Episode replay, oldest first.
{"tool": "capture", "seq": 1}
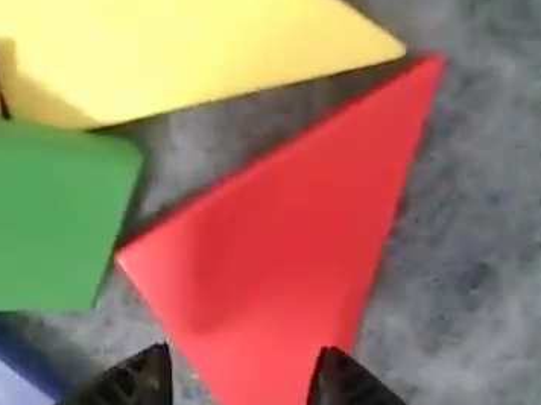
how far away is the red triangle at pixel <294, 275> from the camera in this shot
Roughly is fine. 13 centimeters
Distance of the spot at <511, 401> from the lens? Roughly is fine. 15 centimeters
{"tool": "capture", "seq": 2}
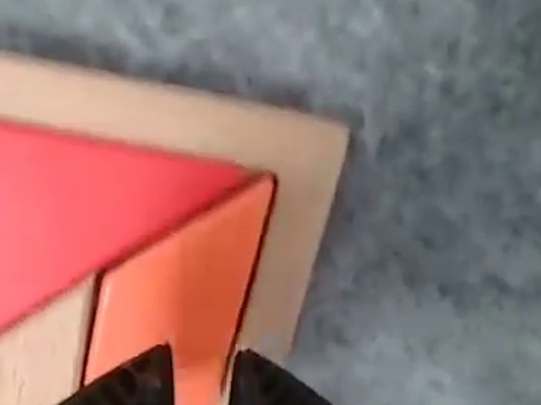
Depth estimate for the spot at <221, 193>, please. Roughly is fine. 12 centimeters
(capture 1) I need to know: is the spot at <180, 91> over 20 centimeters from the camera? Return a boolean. false
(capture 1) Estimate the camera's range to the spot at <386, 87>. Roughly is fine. 12 centimeters
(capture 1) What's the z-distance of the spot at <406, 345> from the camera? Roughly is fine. 14 centimeters
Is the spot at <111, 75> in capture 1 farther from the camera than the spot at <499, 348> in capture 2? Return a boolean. false
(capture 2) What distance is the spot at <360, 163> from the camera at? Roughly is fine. 13 centimeters
